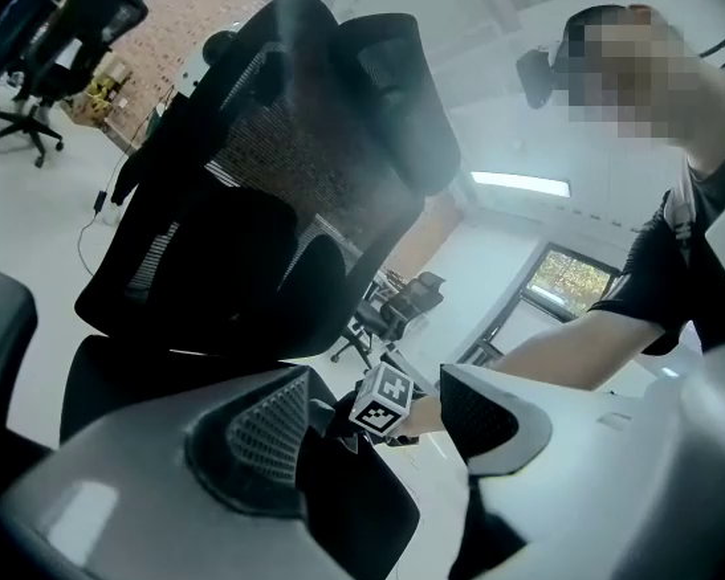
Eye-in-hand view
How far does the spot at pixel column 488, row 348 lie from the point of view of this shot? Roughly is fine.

2.25 meters

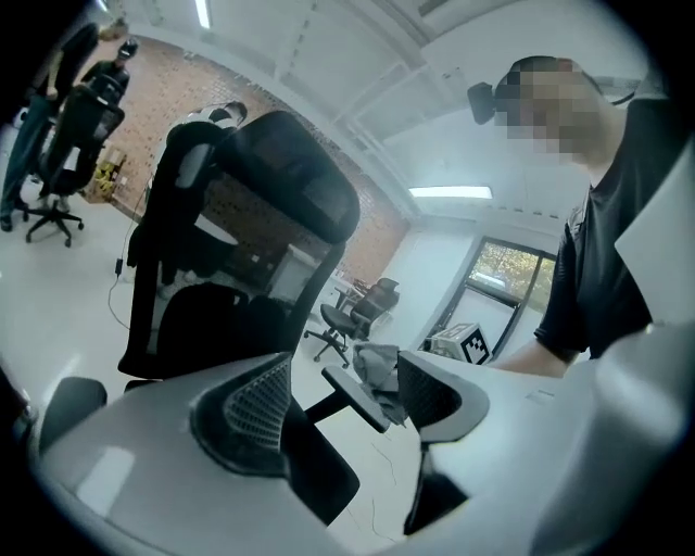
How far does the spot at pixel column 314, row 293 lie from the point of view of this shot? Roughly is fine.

0.52 meters

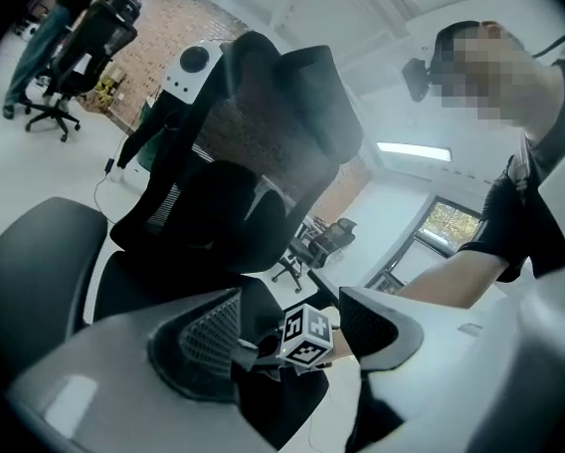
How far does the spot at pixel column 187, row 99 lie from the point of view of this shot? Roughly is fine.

0.72 meters

